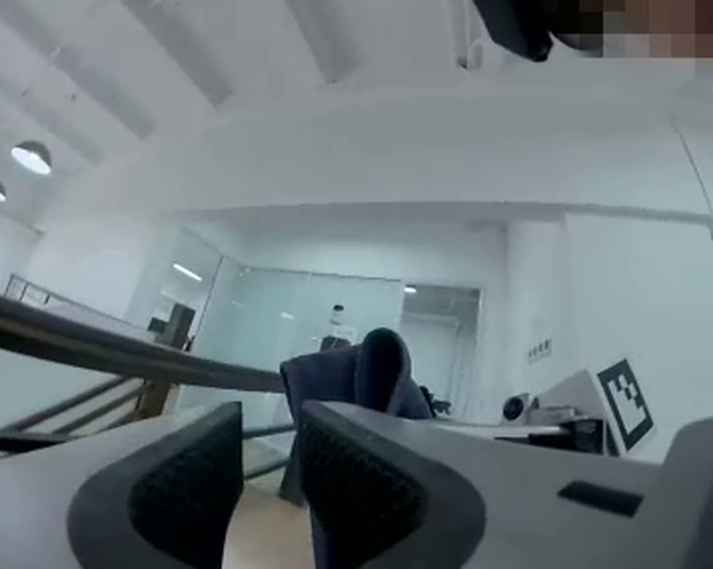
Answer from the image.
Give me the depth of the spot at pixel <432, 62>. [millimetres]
2843
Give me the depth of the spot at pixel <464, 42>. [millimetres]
2414
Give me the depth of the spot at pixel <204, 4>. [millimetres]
2174
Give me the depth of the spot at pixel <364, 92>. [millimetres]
2935
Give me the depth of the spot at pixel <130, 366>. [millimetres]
504
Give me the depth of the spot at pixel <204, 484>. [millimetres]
67
